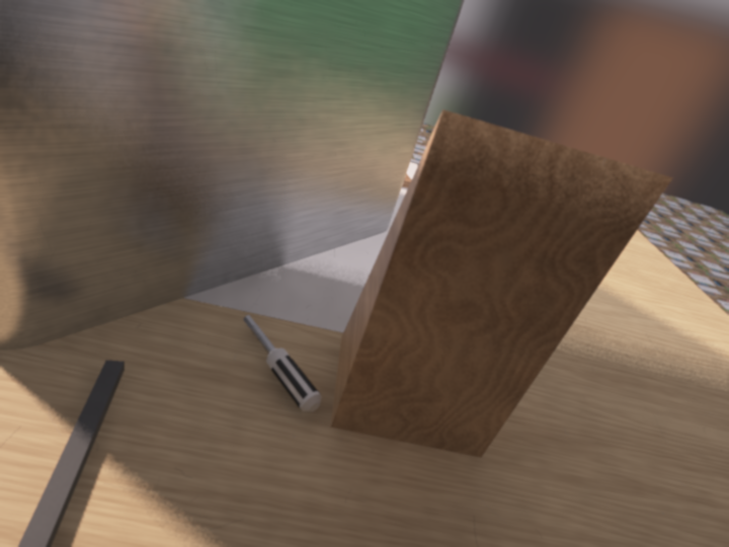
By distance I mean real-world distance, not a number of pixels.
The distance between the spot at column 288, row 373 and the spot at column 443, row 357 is 3.5 inches.
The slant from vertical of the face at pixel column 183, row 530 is 90°.
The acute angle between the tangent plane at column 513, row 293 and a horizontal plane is 90°.
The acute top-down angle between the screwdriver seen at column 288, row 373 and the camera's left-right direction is 50°.
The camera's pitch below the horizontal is 32°.
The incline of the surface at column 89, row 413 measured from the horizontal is 0°.
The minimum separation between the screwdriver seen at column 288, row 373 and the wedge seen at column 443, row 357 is 0.3 inches.
